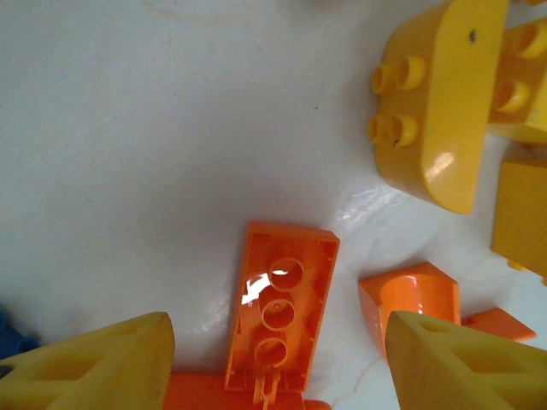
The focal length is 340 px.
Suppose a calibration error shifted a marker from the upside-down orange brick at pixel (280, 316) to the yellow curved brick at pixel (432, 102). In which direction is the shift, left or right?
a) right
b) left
a)

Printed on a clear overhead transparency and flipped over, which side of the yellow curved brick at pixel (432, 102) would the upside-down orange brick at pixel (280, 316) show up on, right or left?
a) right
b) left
a)

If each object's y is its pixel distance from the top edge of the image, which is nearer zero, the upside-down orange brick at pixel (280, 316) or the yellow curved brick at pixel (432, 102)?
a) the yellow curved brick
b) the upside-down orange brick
a)

